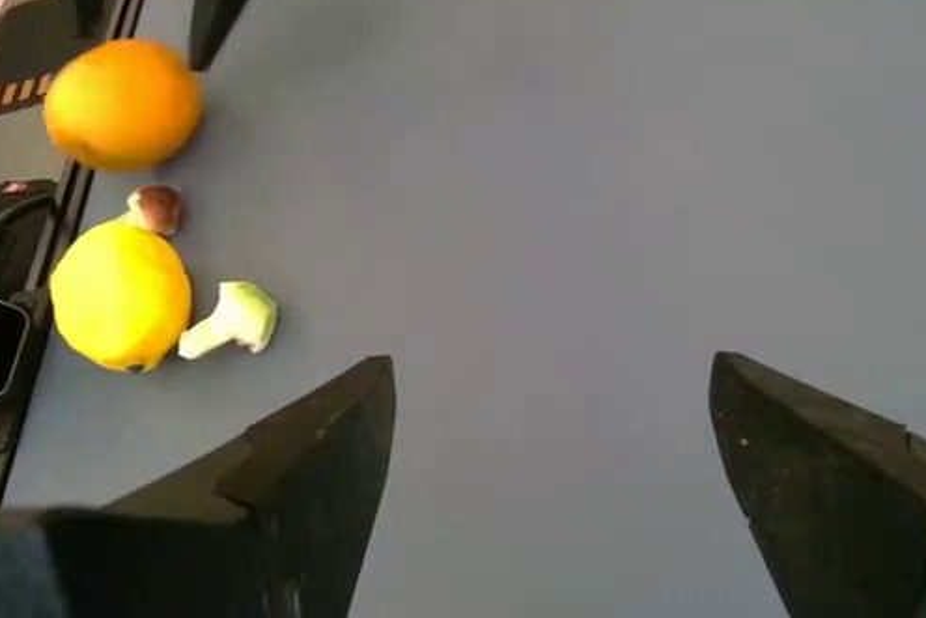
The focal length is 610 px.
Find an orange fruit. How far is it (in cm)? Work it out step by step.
Position in the image: (124, 94)
Endpoints: (122, 40), (122, 170)
Size in the image = 170 − 40 = 130 px
Real size ≈ 6.2 cm
Distance = focal length × real size / size in the image = 610 × 6.2 / 130 = 29.1 cm
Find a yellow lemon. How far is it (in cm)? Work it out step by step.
Position in the image: (118, 279)
Endpoints: (61, 259), (181, 331)
Size in the image = √((181 − 61)² + (331 − 259)²) = 140 px
Real size ≈ 5.5 cm
Distance = focal length × real size / size in the image = 610 × 5.5 / 140 = 24.0 cm
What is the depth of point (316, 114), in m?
0.309
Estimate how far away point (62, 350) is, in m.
0.281
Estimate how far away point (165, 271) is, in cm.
24.9
